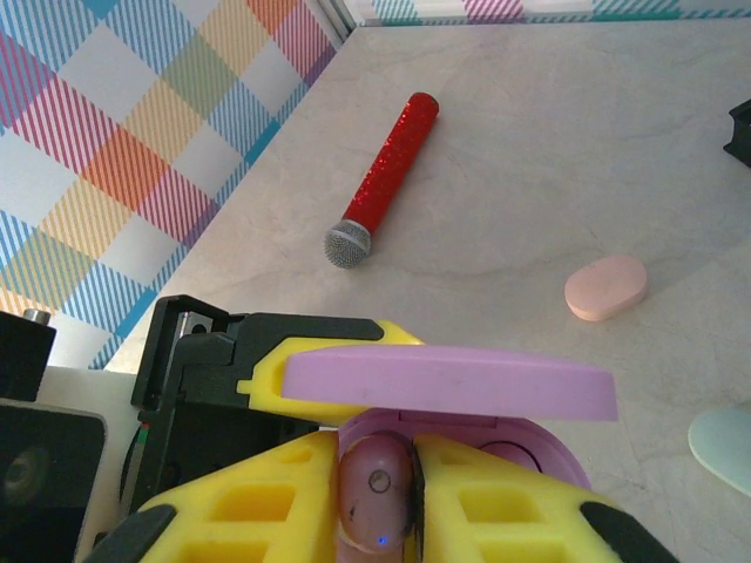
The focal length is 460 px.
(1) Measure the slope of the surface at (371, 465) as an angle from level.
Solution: 24°
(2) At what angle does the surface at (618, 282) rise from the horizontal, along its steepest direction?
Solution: 2°
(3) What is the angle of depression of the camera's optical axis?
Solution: 49°
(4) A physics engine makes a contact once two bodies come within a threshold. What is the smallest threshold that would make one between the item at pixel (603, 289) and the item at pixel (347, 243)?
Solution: 8 inches
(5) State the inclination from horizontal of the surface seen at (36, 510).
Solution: 74°
